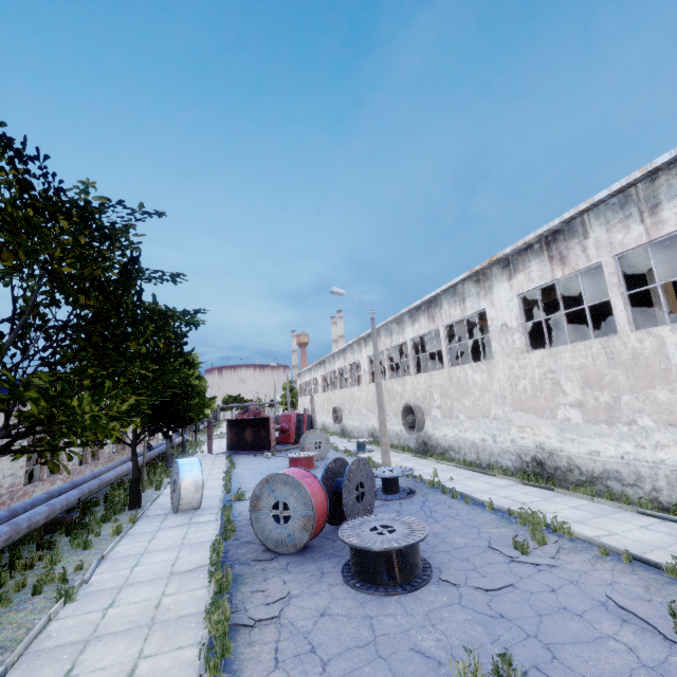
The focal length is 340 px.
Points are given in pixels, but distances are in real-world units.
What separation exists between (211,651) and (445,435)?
17.4 m

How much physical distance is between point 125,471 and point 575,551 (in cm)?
2043

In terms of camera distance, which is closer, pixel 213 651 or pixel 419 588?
pixel 213 651

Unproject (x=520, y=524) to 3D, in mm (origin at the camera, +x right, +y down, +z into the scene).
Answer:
(5302, 5394, 9836)

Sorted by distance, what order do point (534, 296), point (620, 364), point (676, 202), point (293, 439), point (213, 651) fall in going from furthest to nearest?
point (293, 439) → point (534, 296) → point (620, 364) → point (676, 202) → point (213, 651)

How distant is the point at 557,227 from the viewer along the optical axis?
13.1 meters

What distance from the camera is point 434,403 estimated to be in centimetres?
2145

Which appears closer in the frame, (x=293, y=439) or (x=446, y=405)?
(x=446, y=405)

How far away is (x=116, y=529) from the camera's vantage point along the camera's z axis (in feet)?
37.6

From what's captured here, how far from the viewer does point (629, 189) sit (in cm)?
1080

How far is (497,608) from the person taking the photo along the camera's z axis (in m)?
6.15

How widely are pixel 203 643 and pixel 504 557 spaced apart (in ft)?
21.7

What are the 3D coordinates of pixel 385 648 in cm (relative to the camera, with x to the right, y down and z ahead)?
(75, 492, 536)

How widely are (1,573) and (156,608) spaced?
4.80 m

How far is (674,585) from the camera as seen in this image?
645 cm

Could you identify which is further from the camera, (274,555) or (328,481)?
(328,481)

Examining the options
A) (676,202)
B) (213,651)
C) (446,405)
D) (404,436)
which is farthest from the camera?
(404,436)

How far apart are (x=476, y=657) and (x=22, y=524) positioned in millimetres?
11922

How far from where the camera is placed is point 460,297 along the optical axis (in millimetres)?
18844

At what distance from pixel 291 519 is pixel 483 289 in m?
13.9

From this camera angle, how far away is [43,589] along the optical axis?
26.6 ft

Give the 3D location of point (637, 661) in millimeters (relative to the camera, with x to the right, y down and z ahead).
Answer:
(4207, 4550, 4766)

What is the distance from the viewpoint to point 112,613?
6926 mm
